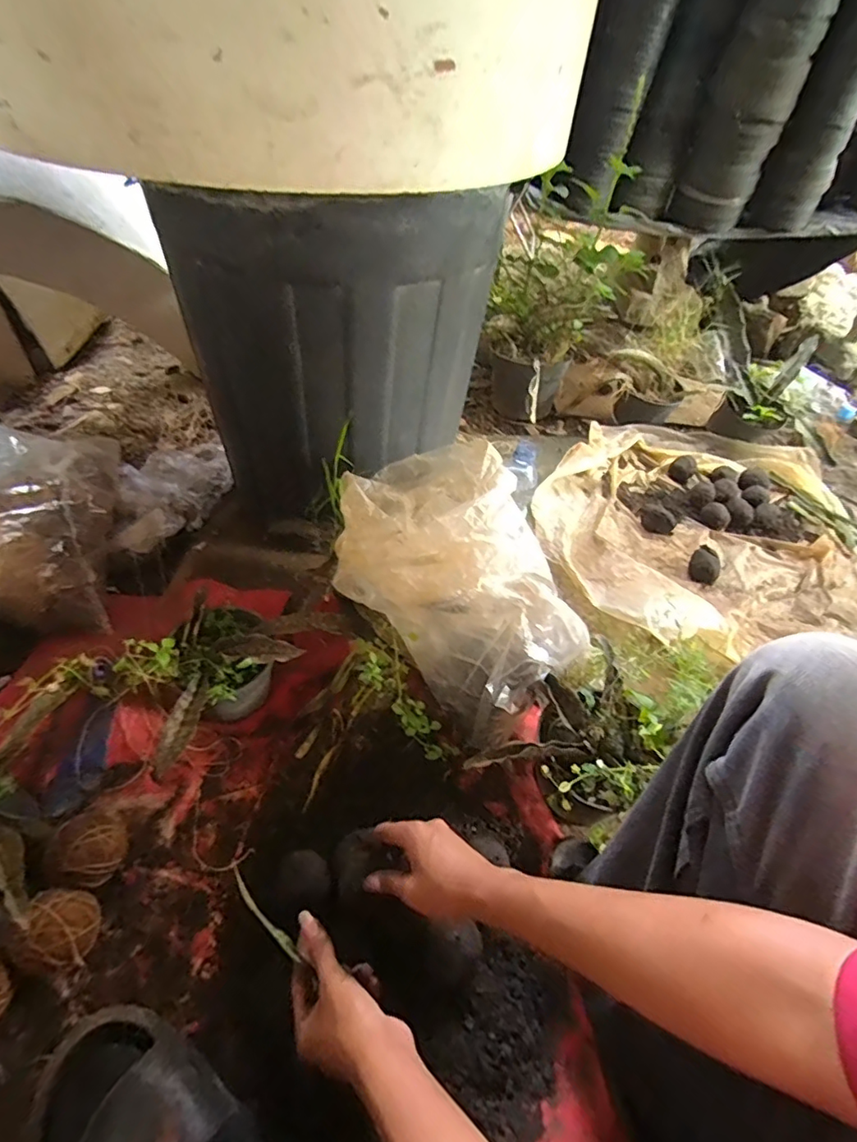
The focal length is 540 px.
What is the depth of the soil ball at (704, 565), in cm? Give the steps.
Endpoints: (704, 545), (704, 586)
True span: about 7.3 cm
Span in pixels = 586 - 545 = 41 px
Depth = focal length * true span / span in pixels = 540 * 7.3 / 41 = 96.1 cm
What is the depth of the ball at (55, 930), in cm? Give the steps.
Endpoints: (9, 938), (97, 938)
True span: about 8.4 cm
Span in pixels = 97 - 9 = 88 px
Depth = focal length * true span / span in pixels = 540 * 8.4 / 88 = 51.5 cm
